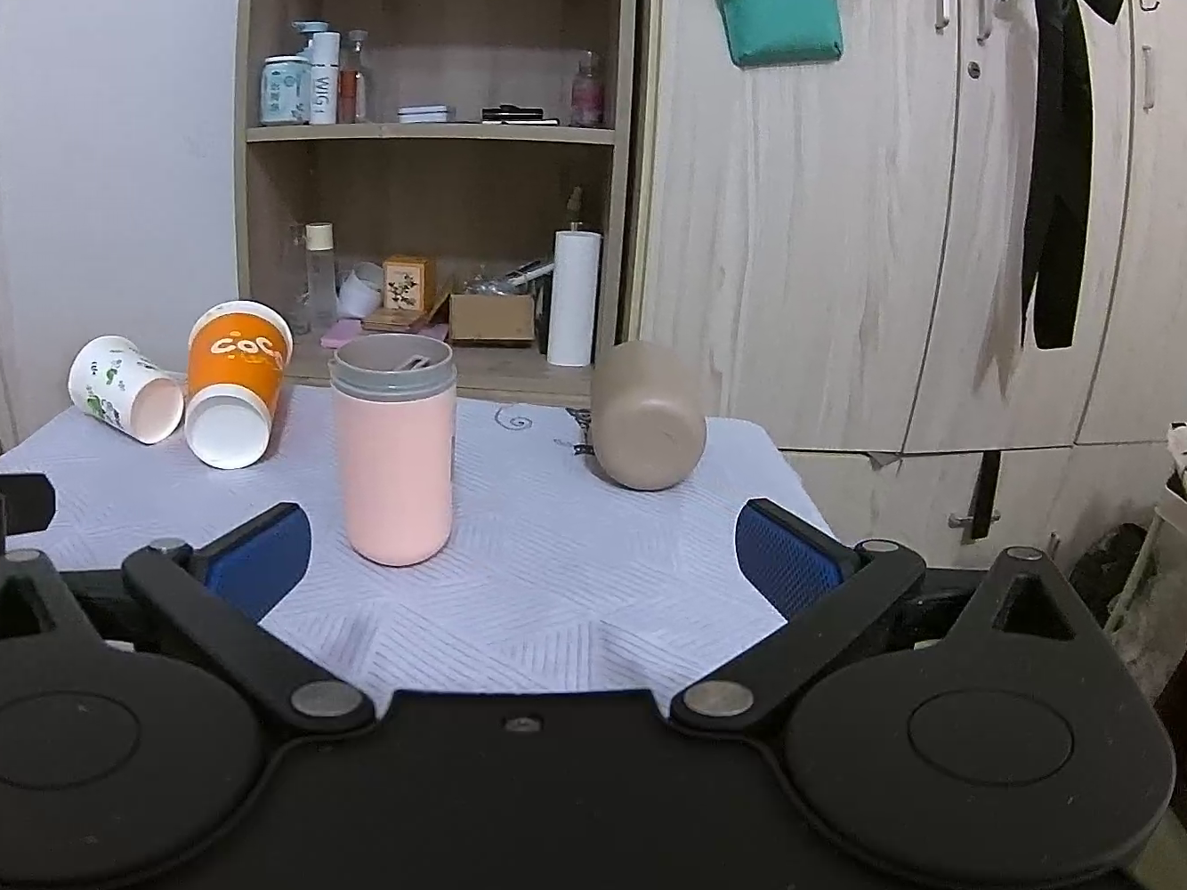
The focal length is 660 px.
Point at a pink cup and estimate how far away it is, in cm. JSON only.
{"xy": [393, 385], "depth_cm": 29.9}
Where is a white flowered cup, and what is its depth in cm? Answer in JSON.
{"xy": [117, 385], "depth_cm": 41.9}
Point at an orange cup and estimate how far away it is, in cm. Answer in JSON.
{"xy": [240, 345], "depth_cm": 45.4}
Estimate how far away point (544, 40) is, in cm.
95.6
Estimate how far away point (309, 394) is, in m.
0.55
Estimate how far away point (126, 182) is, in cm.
112.5
